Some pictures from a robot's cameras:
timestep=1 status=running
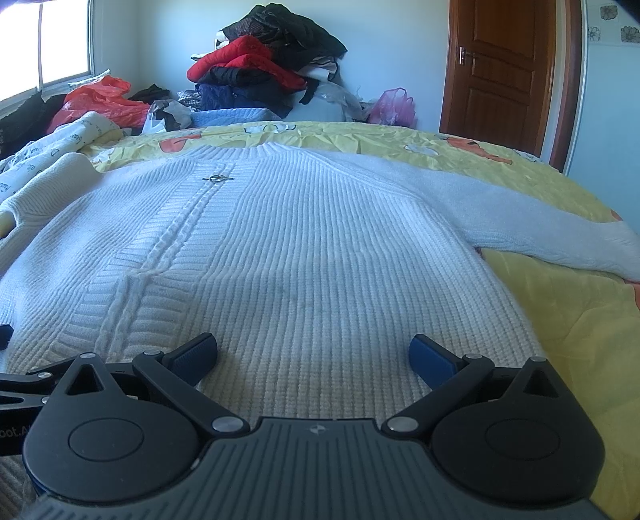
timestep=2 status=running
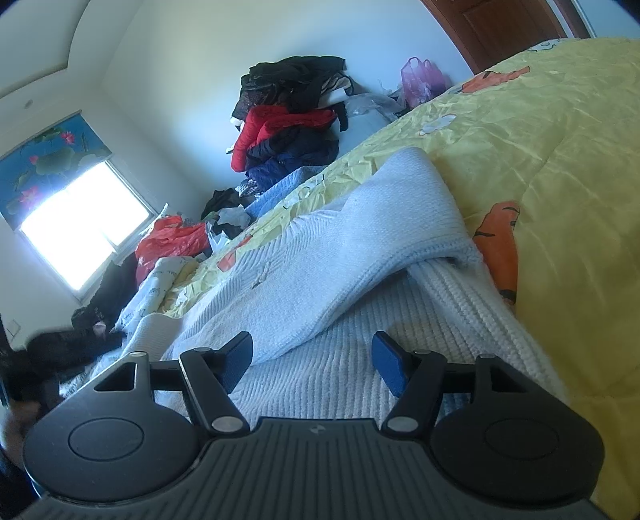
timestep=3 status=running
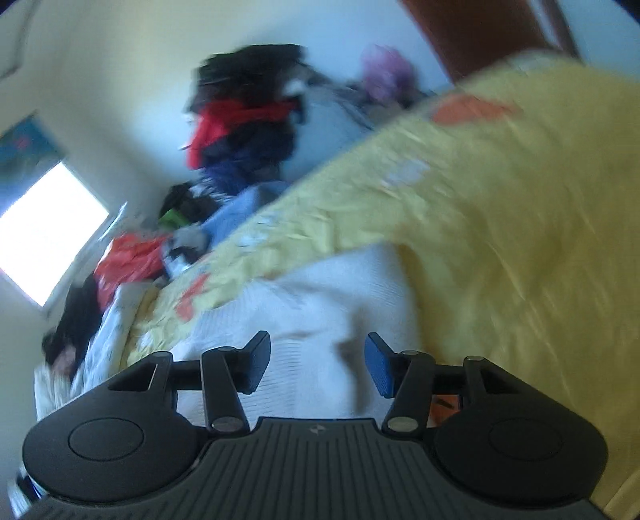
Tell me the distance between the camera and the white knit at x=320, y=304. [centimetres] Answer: About 25.7 cm.
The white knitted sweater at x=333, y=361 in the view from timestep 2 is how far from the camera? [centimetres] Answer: Its depth is about 16.5 cm.
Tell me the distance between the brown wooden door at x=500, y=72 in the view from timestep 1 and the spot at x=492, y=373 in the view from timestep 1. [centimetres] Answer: Just about 242.7 cm.
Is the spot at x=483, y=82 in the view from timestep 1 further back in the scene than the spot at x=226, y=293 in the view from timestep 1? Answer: Yes.
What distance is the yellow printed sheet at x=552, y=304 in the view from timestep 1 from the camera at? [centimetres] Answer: Close to 16.2 cm.
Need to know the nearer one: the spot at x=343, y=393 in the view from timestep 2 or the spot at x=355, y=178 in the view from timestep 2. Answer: Going with the spot at x=343, y=393 in the view from timestep 2.
